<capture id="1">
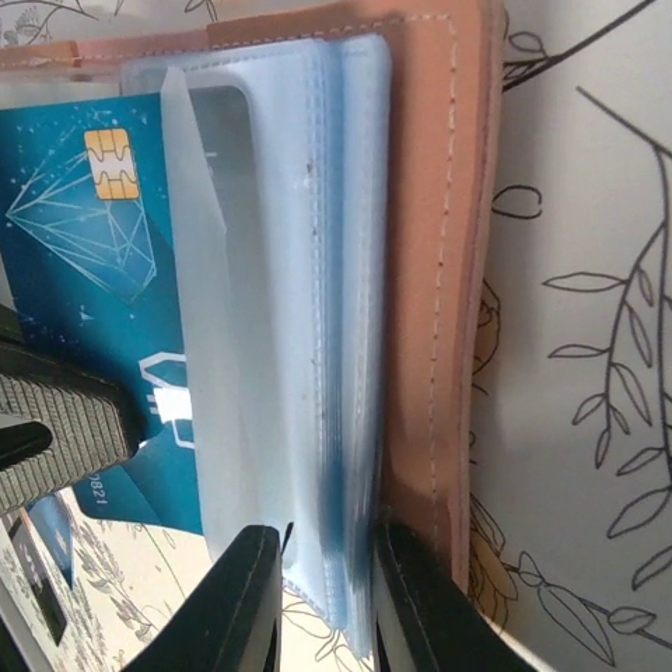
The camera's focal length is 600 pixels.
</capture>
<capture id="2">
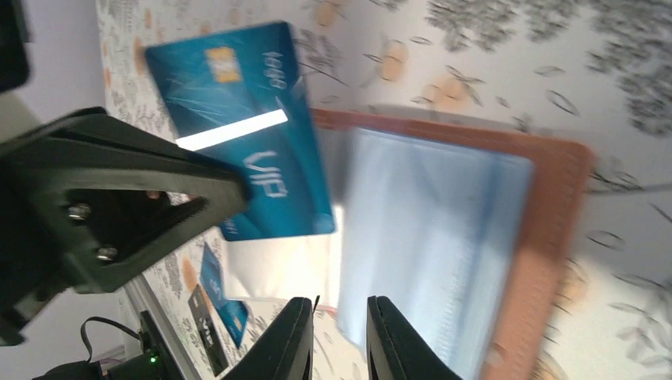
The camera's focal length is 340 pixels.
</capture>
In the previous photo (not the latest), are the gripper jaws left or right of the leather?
left
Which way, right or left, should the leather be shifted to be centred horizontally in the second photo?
left
